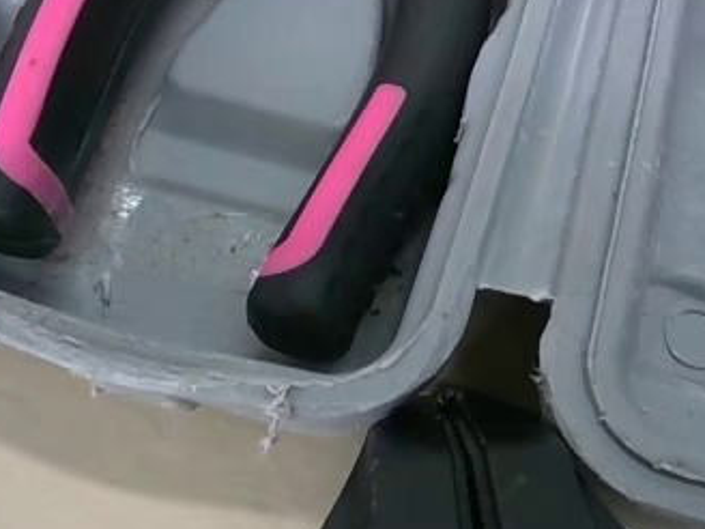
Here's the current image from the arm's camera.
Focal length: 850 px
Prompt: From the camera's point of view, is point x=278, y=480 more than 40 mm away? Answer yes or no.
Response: Yes.

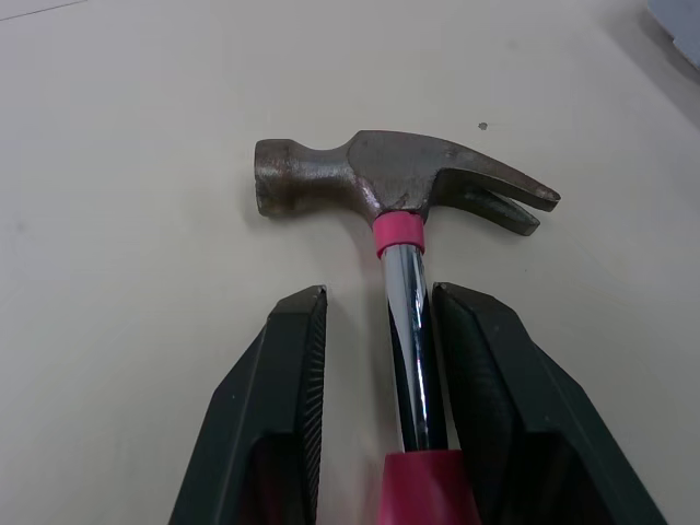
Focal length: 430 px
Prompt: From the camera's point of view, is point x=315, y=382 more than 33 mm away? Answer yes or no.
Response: Yes.

